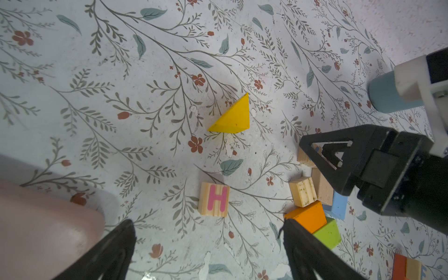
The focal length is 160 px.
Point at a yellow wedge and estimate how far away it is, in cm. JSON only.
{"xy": [231, 118], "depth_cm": 16.9}
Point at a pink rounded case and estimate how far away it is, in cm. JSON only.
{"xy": [41, 225], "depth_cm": 10.3}
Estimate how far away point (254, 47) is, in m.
0.238
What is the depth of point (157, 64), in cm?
18.0
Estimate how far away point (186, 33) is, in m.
0.200
